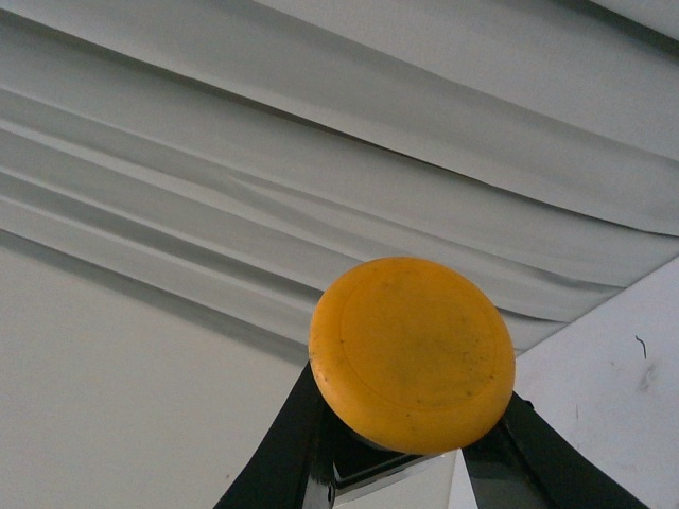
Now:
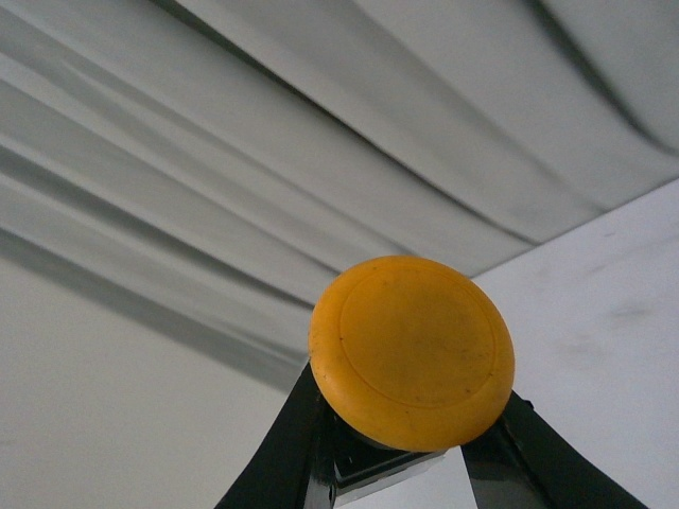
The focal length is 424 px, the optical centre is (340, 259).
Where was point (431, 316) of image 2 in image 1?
moved
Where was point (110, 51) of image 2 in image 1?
[252, 161]
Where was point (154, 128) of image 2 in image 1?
[292, 209]
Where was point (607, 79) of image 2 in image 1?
out of view
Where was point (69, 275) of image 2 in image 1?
[247, 334]
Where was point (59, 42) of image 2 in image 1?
[218, 164]
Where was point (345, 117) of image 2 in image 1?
[447, 165]
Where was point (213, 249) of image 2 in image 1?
hidden
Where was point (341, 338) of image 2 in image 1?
moved
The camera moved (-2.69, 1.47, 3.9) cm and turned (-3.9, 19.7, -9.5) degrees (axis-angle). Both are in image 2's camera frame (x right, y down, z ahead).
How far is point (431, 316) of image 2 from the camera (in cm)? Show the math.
Same point in image 1: it moved, so can't triangulate
Estimated depth ≈ 7.5 cm
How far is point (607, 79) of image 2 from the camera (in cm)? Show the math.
Same point in image 1: out of view, so can't triangulate
Estimated depth ≈ 30.6 cm
